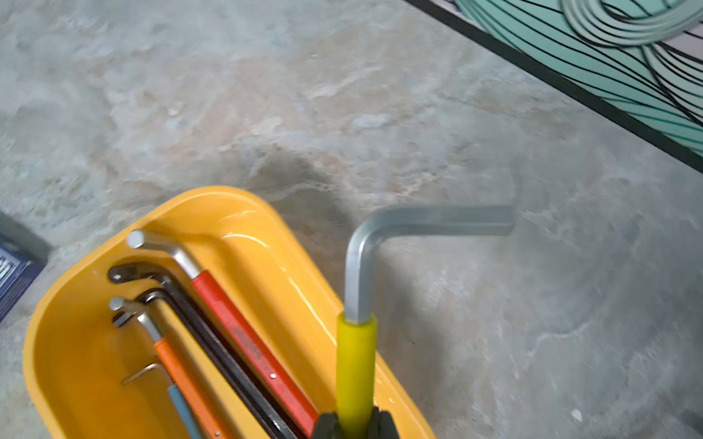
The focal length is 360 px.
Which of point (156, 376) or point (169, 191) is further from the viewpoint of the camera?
point (169, 191)

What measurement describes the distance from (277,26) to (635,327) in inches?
15.86

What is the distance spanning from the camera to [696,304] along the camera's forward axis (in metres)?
0.317

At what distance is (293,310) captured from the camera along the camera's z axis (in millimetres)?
277

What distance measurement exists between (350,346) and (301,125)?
0.843 feet

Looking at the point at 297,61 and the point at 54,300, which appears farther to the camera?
the point at 297,61

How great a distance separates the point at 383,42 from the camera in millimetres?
346

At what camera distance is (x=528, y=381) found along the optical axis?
0.285m

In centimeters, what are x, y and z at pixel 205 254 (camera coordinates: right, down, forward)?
(-11.6, 2.6, 27.9)

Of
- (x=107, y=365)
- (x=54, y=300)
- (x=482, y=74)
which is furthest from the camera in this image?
(x=482, y=74)

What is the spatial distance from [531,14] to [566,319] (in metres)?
0.266

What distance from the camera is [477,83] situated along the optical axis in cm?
34.8

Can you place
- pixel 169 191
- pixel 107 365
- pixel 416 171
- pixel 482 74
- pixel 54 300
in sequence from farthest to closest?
pixel 482 74, pixel 416 171, pixel 169 191, pixel 107 365, pixel 54 300

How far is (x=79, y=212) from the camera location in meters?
0.276

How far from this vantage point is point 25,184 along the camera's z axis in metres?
0.276

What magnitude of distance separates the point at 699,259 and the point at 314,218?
1.148 feet

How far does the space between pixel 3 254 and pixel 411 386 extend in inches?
12.57

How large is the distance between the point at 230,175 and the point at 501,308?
0.812ft

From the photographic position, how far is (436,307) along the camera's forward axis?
0.290 meters

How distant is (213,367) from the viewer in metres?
0.261

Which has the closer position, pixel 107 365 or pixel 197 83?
pixel 107 365

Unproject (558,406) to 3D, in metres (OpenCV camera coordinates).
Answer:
(0.164, 0.139, 0.283)

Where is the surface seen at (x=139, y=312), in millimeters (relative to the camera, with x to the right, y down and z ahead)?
(-157, 65, 259)
